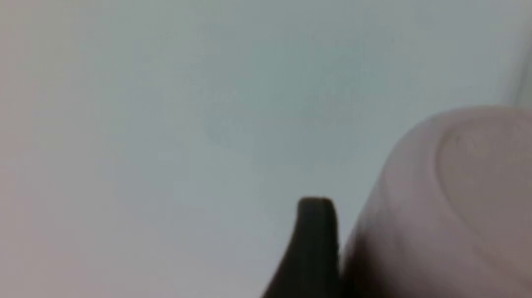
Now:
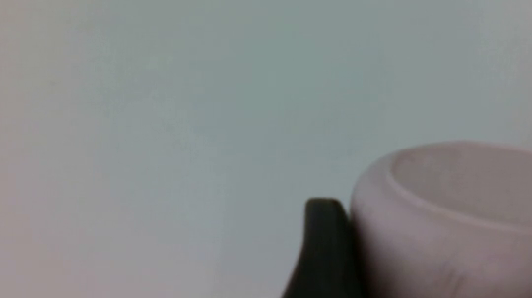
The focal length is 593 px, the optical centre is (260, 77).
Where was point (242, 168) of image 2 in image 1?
[246, 103]
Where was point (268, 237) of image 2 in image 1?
[292, 162]
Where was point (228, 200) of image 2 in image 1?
[241, 137]
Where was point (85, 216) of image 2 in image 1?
[108, 187]
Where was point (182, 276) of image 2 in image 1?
[220, 218]
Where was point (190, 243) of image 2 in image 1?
[218, 186]
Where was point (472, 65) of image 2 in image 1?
out of view
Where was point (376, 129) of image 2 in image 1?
[371, 28]
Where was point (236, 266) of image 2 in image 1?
[269, 196]
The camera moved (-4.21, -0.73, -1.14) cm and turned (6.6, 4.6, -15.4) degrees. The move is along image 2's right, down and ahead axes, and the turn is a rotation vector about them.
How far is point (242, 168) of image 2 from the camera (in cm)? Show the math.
In image 1: (246, 103)
Lens distortion: small
Without the rotation = (246, 103) rotated by (-6.6, -4.6, 15.4) degrees = (182, 160)
Shift in x = 182 − 242 = -60 px
Pixels from centre = 182 − 260 = -78 px
Depth = (focal length × move right − pixels from centre × move ahead) ÷ shift = (593 × (-4.21) − (-78) × (-1.14)) ÷ (-60) = (-2496.53 − 88.92) ÷ (-60) = -2585.45 ÷ (-60) = 43.1 cm
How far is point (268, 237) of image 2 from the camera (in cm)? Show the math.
In image 1: (292, 162)
Lens distortion: small
Without the rotation = (292, 162) rotated by (-6.6, -4.6, 15.4) degrees = (211, 232)
Shift in x = 211 − 268 = -57 px
Pixels from centre = 211 − 260 = -49 px
Depth = (focal length × move right − pixels from centre × move ahead) ÷ shift = (593 × (-4.21) − (-49) × (-1.14)) ÷ (-57) = (-2496.53 − 55.86) ÷ (-57) = -2552.39 ÷ (-57) = 44.8 cm
